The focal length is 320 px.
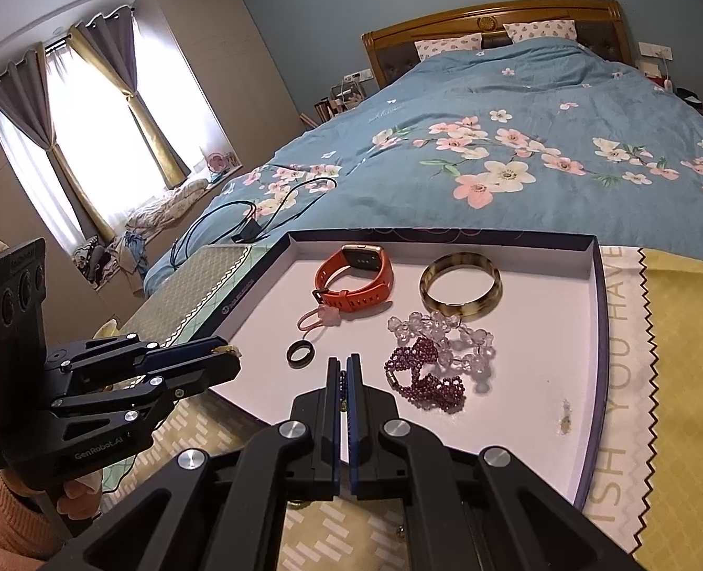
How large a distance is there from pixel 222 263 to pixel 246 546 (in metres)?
0.428

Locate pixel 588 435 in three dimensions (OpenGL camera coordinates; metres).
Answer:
(0.122, -0.076, -0.118)

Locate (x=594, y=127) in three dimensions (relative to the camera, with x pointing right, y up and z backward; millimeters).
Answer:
(613, 395, -563)

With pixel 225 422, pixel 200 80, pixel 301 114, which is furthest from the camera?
pixel 301 114

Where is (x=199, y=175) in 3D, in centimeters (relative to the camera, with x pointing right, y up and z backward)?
(-121.5, 89.6, -229.0)

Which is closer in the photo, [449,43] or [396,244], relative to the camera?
[396,244]

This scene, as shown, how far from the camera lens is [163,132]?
2.024 m

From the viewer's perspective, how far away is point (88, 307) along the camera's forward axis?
151.2 centimetres

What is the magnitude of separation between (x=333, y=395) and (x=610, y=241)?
38.5 centimetres

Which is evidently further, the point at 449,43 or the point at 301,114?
the point at 301,114

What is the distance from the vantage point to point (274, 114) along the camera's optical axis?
2.464m

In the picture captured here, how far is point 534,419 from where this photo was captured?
14.2 cm

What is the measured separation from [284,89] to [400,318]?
2959 mm

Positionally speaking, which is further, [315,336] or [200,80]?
[200,80]

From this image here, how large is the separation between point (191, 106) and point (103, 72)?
0.851 metres

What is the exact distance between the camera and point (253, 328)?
0.290 m

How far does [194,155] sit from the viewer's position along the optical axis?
2.318m

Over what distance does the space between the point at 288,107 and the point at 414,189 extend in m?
2.622

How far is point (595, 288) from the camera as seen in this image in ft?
0.551

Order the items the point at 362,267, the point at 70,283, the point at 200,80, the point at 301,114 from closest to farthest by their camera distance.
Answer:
the point at 362,267, the point at 70,283, the point at 200,80, the point at 301,114

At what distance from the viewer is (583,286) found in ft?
0.616

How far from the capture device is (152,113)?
191.5 centimetres

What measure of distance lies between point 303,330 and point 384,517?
0.163 meters
